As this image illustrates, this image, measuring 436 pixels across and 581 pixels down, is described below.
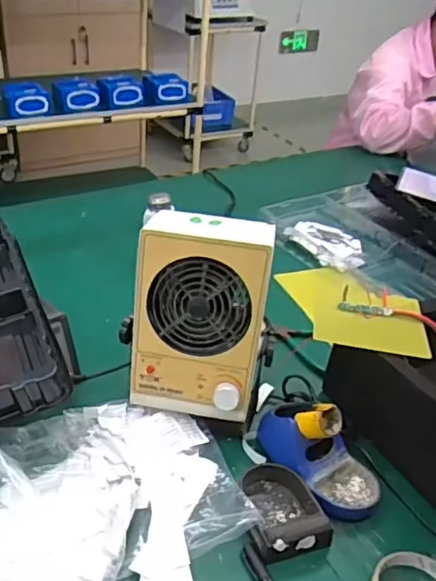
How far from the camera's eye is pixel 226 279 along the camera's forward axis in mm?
596

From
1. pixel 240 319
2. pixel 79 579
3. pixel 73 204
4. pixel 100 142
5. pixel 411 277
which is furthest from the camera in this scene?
pixel 100 142

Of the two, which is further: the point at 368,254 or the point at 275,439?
the point at 368,254

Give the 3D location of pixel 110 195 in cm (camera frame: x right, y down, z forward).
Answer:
(-23.3, -20.1, 122.2)

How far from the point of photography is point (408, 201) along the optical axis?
1.085 meters

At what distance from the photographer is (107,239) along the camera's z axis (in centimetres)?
101.3

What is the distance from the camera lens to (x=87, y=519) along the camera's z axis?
1.745 feet

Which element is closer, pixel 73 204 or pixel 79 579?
pixel 79 579

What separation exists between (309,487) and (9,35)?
2.606 m

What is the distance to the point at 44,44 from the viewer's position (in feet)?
8.726

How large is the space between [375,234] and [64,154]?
6.426ft

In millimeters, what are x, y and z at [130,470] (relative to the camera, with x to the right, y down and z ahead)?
(-97, 201, 605)

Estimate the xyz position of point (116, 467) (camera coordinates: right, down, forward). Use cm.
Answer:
(-11.1, 19.4, 59.7)

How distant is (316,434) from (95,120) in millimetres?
1658

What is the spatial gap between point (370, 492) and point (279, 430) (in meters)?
0.116

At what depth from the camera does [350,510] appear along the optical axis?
0.593 metres

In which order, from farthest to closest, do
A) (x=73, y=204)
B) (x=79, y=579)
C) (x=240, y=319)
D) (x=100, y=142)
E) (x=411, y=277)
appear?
(x=100, y=142) > (x=73, y=204) > (x=411, y=277) > (x=240, y=319) > (x=79, y=579)

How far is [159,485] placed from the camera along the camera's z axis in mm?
597

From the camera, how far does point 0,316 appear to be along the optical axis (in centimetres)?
67.6

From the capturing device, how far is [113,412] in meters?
0.675

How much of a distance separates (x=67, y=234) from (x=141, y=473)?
57.1cm

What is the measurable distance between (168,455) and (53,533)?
160 mm

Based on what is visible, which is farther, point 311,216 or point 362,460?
point 311,216
